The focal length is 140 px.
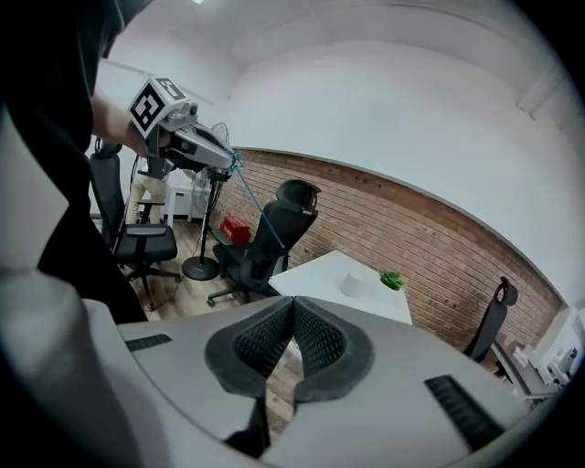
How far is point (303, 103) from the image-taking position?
113.8 centimetres

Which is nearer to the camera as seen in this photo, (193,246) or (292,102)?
(292,102)

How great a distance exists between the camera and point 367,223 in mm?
1039

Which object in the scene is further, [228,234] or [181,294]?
[228,234]

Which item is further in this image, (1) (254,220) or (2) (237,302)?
(1) (254,220)

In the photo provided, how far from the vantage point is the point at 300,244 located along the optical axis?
1.37 meters

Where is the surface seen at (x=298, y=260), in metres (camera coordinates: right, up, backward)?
(0.052, -0.292, -1.385)

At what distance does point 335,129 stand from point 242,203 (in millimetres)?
1393

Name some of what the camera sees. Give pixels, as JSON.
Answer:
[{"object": "brick wall", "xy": [430, 248]}]

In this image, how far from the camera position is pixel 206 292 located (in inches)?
44.51

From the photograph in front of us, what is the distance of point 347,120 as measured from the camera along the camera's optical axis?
0.95 m

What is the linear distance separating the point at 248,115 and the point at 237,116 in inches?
12.35

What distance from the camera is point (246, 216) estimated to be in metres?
1.75

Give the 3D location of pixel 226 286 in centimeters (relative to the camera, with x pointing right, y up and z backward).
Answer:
(-70.4, -58.0, -131.2)

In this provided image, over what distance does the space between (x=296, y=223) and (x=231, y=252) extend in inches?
24.69

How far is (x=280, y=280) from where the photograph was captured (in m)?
0.52

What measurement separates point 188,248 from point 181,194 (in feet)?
2.40

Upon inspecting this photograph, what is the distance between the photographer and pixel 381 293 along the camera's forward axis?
0.55 m
